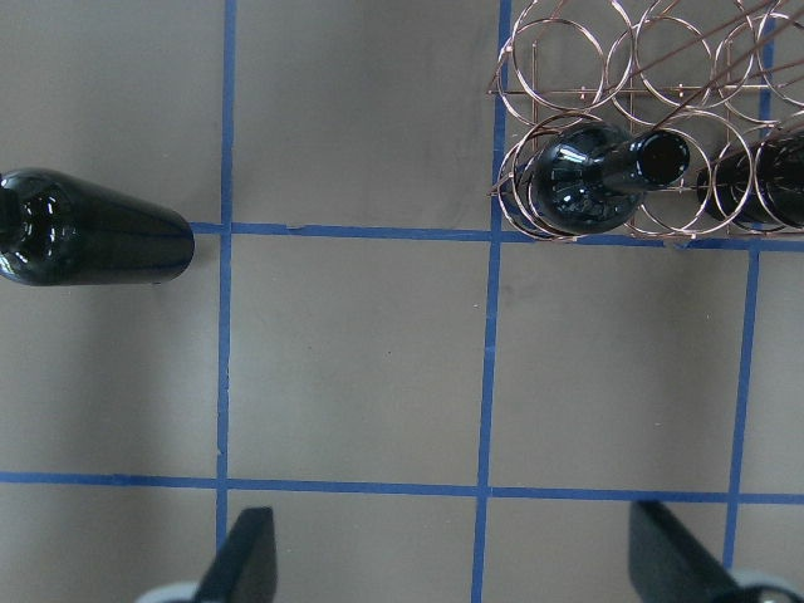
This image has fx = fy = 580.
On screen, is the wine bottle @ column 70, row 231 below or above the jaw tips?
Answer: above
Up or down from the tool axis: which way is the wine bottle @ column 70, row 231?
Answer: up
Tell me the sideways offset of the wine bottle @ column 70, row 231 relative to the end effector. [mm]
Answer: 203 millimeters to the left
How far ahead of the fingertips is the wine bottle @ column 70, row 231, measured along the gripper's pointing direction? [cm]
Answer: 18.0 centimeters
